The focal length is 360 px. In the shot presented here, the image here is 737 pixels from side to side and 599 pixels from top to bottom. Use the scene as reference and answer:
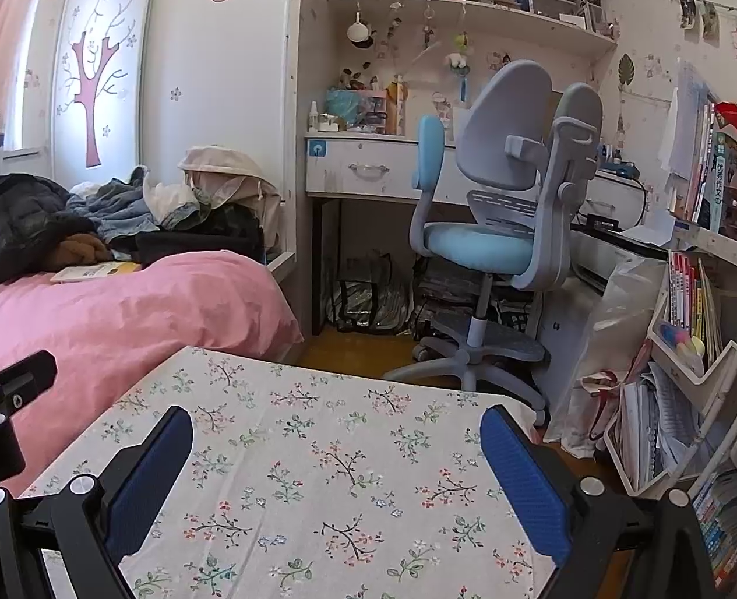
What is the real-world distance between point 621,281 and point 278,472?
827 millimetres

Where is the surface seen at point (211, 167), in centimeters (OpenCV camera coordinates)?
(-45.3, -39.3, 93.3)

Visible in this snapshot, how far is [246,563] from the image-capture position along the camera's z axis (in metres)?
0.214

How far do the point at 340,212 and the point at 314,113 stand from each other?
0.629m

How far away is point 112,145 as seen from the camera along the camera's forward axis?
106.7cm

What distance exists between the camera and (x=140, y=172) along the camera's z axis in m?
1.013

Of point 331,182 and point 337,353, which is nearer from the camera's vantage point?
point 331,182

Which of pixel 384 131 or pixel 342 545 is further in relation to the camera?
pixel 384 131

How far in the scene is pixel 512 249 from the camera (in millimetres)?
743

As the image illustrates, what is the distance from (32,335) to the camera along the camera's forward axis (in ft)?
1.164

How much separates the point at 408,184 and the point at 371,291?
50.1 centimetres

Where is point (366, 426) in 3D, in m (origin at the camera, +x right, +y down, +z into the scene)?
(0.000, 0.142, 0.386)

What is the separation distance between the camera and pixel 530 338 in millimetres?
1162

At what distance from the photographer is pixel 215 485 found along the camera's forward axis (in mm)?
282

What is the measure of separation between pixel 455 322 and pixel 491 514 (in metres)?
0.981

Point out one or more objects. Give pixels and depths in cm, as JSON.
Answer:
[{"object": "floral cloth", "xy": [325, 484], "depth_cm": 30.4}]

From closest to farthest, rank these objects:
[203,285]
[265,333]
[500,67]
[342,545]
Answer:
[342,545]
[203,285]
[265,333]
[500,67]

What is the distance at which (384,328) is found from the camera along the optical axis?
1.488 metres
